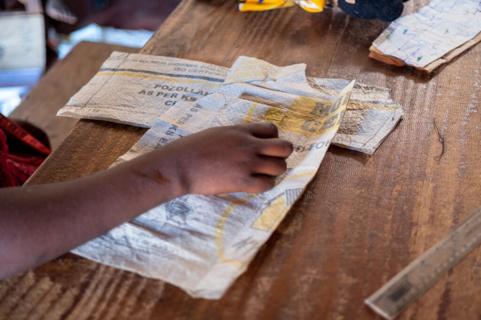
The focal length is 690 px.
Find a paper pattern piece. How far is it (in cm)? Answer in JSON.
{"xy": [197, 80], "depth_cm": 73.5}
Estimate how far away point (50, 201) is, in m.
0.558
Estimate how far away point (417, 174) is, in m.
0.612
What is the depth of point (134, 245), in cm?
56.2
